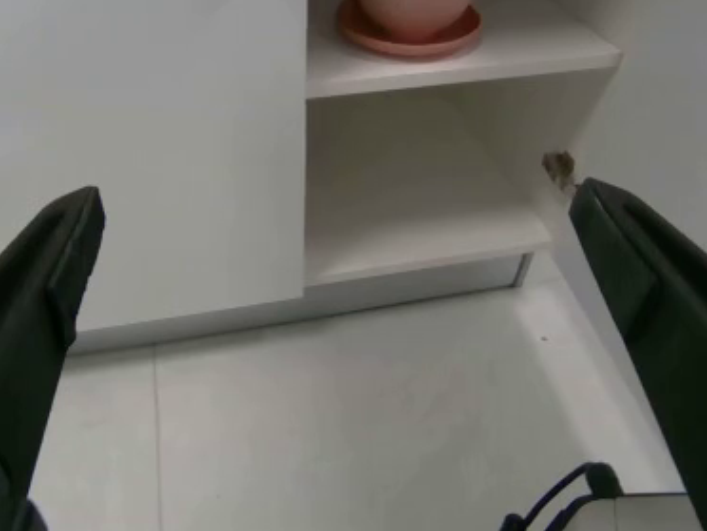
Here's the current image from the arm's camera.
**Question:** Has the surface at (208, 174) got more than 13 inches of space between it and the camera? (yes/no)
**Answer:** yes

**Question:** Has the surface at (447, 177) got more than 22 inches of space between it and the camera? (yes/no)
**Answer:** yes

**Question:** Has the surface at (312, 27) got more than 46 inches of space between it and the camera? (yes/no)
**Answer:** no

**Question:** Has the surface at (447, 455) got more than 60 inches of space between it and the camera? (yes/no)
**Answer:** no

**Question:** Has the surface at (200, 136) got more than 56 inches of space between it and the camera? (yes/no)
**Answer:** no

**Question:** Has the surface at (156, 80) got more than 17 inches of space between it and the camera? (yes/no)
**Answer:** yes

